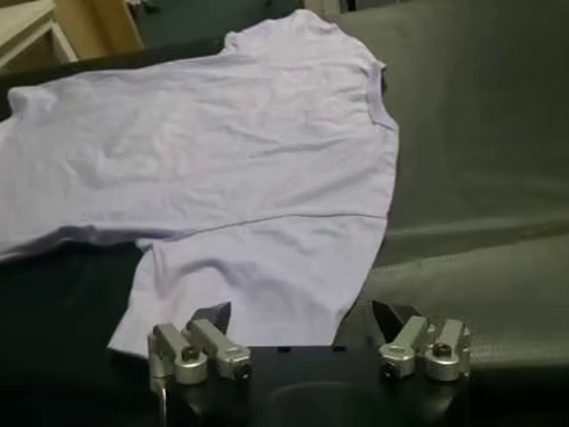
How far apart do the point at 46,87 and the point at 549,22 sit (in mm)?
704

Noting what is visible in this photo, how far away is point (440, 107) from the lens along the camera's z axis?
1.296ft

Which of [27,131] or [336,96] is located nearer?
[336,96]

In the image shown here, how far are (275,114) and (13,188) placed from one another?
11.51 inches

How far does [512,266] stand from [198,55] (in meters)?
0.518

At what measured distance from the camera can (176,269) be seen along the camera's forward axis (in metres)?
0.295

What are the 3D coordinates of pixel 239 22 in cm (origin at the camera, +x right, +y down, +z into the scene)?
(-35.7, -150.9, 303.8)

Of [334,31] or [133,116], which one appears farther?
[334,31]

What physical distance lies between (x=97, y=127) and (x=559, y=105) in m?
0.510

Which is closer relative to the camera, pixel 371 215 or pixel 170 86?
pixel 371 215

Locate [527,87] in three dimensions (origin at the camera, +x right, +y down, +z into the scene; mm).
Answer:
(253, -130, 395)

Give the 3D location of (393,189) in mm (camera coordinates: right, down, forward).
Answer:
(92, -20, 322)

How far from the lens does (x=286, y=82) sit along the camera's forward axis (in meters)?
0.478

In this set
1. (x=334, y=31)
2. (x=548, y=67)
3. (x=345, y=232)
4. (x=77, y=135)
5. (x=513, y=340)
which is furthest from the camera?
(x=334, y=31)

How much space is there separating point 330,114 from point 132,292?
0.267 meters

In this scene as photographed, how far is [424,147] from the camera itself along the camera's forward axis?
0.354 m

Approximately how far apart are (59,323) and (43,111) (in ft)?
1.191

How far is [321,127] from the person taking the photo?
15.70 inches

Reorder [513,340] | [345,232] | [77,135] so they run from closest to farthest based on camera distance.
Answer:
[513,340]
[345,232]
[77,135]

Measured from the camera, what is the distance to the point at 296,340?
243mm

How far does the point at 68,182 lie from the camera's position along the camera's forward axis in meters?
0.394

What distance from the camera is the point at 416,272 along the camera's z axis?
265 millimetres

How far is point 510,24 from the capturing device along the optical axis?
495 millimetres
